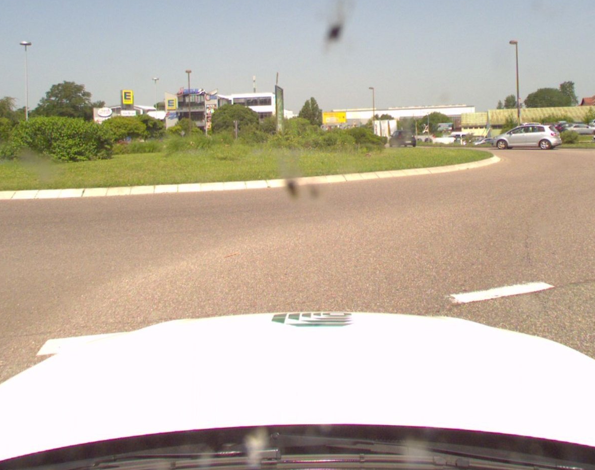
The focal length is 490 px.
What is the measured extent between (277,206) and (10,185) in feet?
23.1

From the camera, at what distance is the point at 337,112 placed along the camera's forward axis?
155ft

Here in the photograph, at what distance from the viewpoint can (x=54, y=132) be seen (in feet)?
58.3

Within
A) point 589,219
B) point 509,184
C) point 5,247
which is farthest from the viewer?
point 509,184

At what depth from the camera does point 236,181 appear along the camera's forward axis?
11472 mm

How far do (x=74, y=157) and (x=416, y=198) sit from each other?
45.5 feet

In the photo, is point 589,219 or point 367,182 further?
point 367,182

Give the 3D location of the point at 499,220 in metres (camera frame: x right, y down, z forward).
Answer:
(3.05, -0.23, 7.47)

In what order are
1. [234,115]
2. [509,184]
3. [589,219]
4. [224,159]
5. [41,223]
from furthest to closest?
[234,115], [224,159], [509,184], [41,223], [589,219]

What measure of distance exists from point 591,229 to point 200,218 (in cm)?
573

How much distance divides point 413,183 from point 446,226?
14.3ft

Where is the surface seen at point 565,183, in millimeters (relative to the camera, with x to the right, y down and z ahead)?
(6190, -1156, 11227)

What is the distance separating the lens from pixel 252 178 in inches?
464

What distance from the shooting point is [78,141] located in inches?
718

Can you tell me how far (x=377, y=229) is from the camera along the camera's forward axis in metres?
6.94

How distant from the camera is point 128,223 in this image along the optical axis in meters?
7.85

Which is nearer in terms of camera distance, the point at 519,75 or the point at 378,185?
the point at 378,185

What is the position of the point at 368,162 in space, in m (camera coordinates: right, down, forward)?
(2.23, -2.24, 15.19)

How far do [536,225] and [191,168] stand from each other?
9.71 meters

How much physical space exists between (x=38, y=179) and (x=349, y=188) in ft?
27.6

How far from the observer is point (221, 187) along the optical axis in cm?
1131

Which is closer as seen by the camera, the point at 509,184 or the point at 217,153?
the point at 509,184

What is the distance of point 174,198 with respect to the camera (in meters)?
10.0
